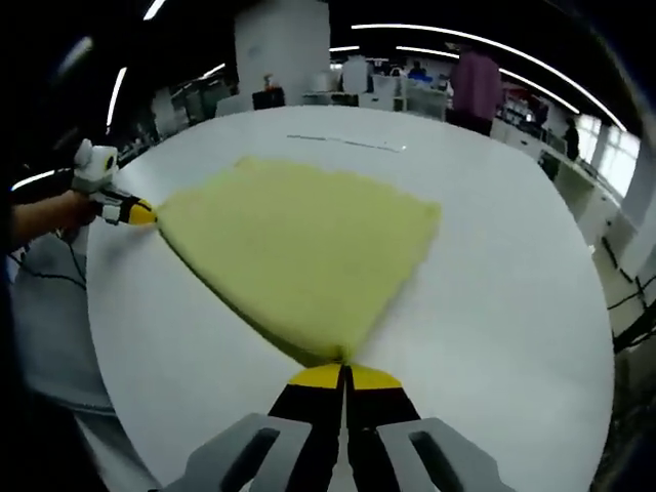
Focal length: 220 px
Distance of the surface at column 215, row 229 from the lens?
21.9 cm.

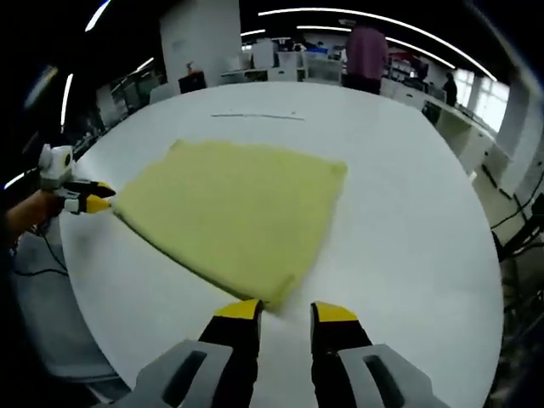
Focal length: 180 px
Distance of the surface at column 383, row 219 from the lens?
19.7 cm.

